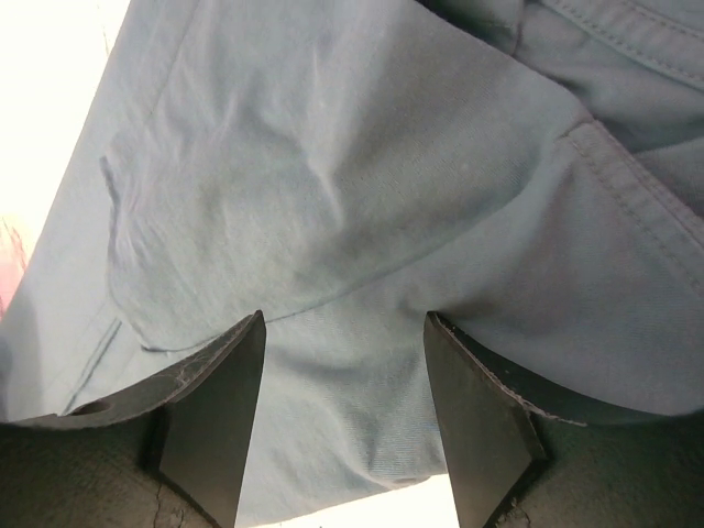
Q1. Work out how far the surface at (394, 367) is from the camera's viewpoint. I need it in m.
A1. 0.159 m.

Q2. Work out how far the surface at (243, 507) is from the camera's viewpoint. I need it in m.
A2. 0.223 m.

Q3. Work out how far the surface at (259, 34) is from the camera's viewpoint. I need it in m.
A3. 0.183 m.

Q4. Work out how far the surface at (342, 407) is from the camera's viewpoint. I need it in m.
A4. 0.169 m.

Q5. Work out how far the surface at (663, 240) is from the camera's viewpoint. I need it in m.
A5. 0.110 m.

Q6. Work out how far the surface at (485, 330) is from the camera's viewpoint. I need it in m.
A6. 0.138 m.

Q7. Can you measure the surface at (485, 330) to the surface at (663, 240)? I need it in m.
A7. 0.054 m.

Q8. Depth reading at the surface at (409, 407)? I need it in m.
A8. 0.156 m.

